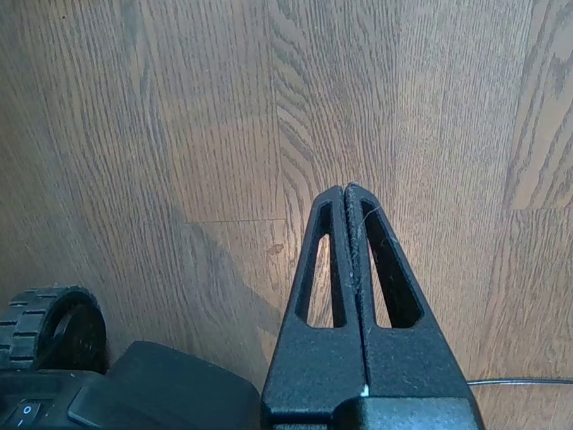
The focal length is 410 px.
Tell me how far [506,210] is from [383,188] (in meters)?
0.144

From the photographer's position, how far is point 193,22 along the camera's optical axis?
15.77 inches

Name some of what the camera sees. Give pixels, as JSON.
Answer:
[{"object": "thin cable", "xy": [568, 382]}]

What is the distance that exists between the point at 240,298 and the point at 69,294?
0.200 m

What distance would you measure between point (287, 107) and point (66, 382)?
12.91 inches

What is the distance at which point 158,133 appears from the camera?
0.449 m

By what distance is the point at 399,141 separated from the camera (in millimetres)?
427

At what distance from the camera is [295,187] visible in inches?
18.08

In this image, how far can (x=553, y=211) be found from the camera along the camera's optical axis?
1.453ft

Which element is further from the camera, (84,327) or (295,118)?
(84,327)

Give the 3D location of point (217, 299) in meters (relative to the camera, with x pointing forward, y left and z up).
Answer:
(0.532, 0.089, -0.110)

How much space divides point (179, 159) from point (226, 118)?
0.238 feet

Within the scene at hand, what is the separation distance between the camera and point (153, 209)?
0.487 m

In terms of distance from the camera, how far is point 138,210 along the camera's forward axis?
0.490 metres

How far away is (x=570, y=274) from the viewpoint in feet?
1.554

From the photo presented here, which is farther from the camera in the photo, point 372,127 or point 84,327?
point 84,327

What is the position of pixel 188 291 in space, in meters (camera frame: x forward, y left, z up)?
(0.531, 0.126, -0.099)
